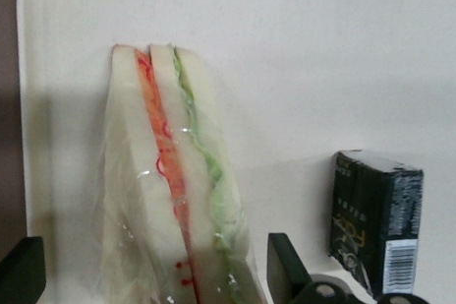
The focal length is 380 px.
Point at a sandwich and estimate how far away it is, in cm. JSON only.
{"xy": [179, 271], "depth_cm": 14.6}
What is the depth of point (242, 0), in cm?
23.6
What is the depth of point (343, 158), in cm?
25.2
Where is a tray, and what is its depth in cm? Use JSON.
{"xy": [329, 56], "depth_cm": 25.2}
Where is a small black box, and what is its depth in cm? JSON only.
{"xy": [377, 191], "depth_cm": 21.7}
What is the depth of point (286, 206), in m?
0.255
